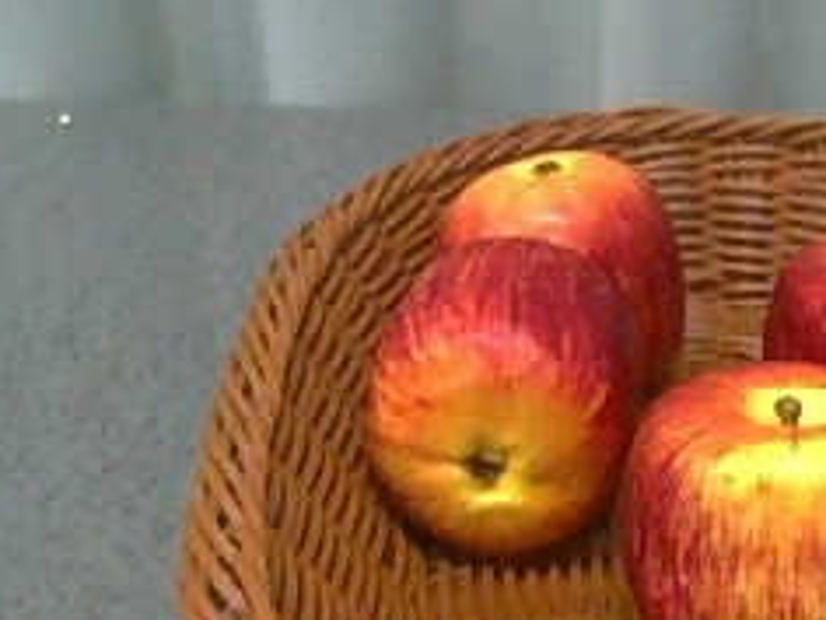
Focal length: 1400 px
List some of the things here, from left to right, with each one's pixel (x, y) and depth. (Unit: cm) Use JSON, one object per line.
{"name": "red apple", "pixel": [502, 408], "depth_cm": 31.2}
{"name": "red apple", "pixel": [600, 204], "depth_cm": 37.1}

